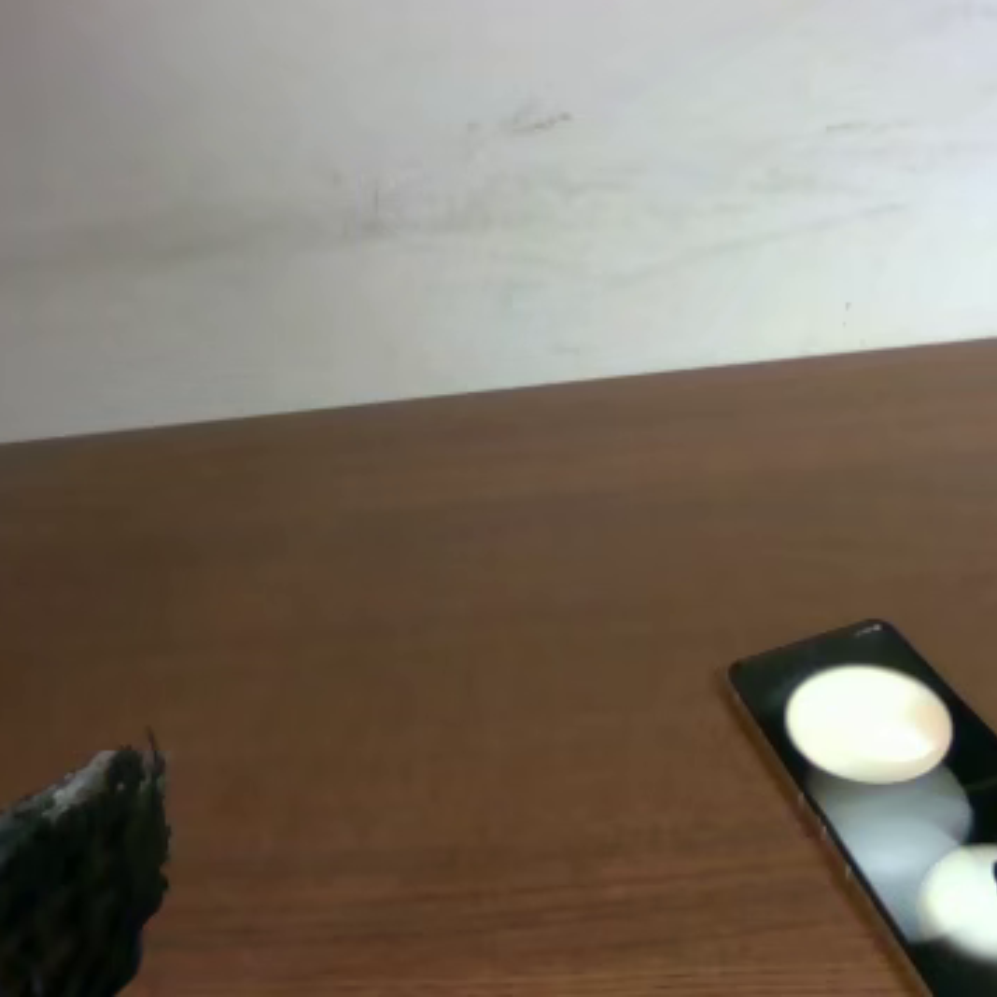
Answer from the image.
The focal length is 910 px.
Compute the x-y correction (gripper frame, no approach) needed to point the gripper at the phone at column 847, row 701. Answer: Right 3.6 in / down 5.8 in.
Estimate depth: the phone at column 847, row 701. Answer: 13.5 in.
